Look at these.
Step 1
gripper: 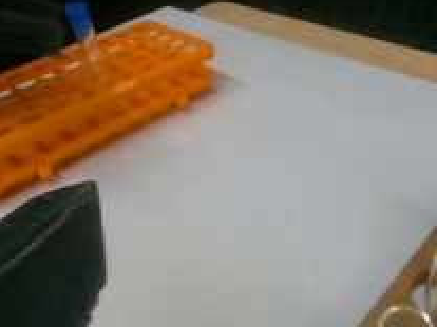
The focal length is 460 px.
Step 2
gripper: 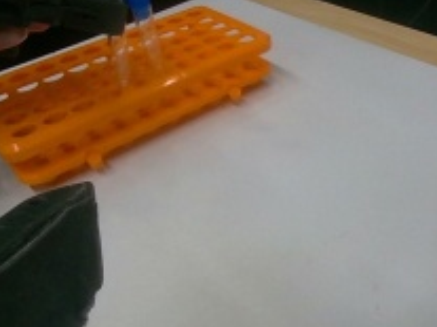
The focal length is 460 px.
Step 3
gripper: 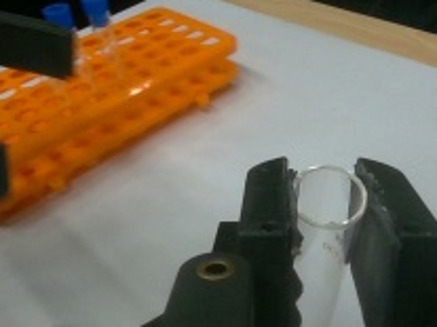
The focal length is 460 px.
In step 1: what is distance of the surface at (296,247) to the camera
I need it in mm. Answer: 289 mm
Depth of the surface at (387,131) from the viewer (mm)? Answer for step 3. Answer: 348 mm
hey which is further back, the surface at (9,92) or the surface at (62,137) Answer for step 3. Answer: the surface at (9,92)
